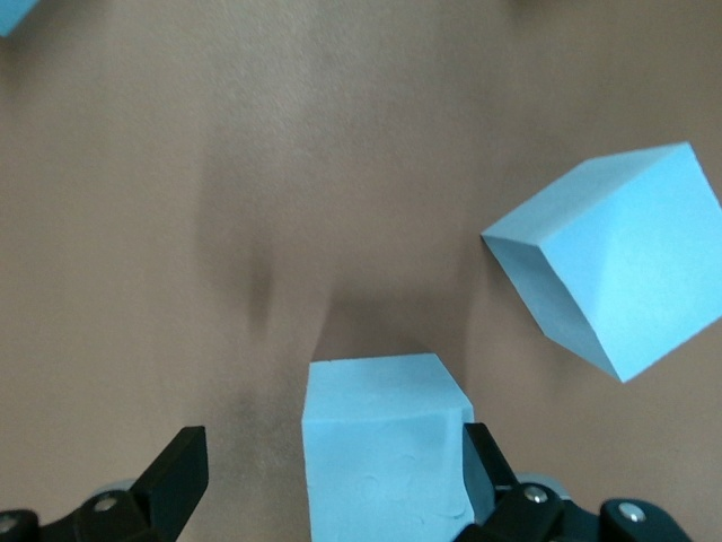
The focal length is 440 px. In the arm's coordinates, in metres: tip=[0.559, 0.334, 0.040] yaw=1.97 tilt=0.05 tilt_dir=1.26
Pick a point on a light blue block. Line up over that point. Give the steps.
Light blue block: at (384, 446)
Spot straight below the gripper: (334, 431)
Offset right in the picture ~ 0.016 m
Offset up in the picture ~ 0.003 m
Picture right, in the arm's axes = (cos(yaw), sin(yaw)) = (cos(1.97), sin(1.97)) = (-0.389, 0.921)
Picture up, in the arm's axes = (-sin(yaw), cos(yaw)) = (-0.921, -0.389)
Move = offset right * picture right + offset up * picture up = 0.016 * (-0.389, 0.921) + 0.003 * (-0.921, -0.389) = (-0.009, 0.014) m
New position = tip + move = (0.559, 0.334) + (-0.009, 0.014) = (0.550, 0.348) m
Length of the move = sqrt((-0.009)**2 + 0.014**2) = 0.017 m
Lined up to begin with (within 0.02 m)? 0.017 < 0.02, so yes
